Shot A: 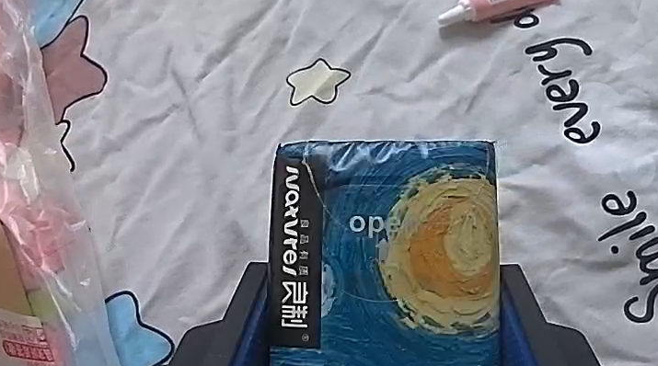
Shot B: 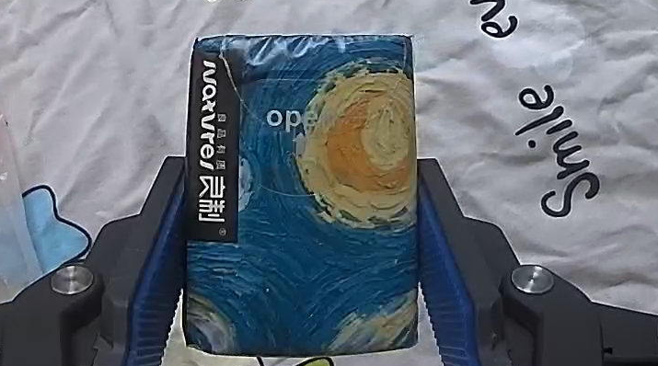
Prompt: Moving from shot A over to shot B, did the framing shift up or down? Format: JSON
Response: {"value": "down"}

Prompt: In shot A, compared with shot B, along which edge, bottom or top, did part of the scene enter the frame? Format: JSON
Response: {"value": "top"}

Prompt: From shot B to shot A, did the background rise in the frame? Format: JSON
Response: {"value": "no"}

